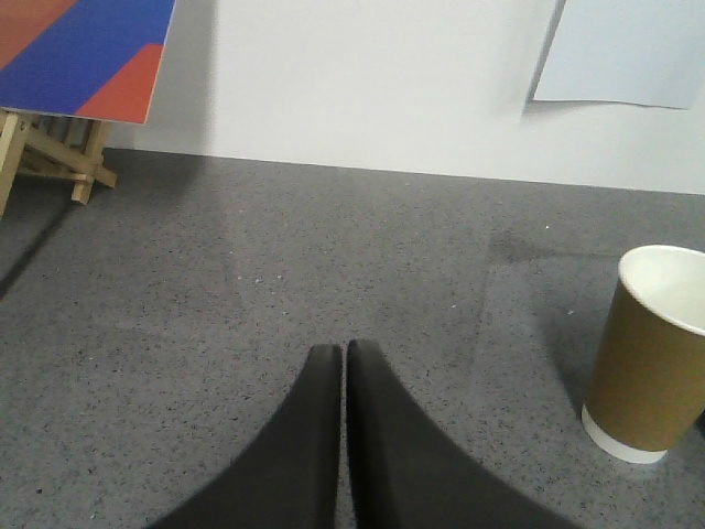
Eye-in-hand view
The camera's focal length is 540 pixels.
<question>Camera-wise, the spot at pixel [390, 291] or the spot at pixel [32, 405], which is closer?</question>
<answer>The spot at pixel [32, 405] is closer.</answer>
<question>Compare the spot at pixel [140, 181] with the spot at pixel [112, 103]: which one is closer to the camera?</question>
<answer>The spot at pixel [112, 103] is the nearer one.</answer>
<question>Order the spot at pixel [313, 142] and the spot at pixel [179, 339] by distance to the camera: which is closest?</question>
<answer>That would be the spot at pixel [179, 339].</answer>
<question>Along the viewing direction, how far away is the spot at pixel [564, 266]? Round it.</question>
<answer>Roughly 57 centimetres from the viewpoint.</answer>
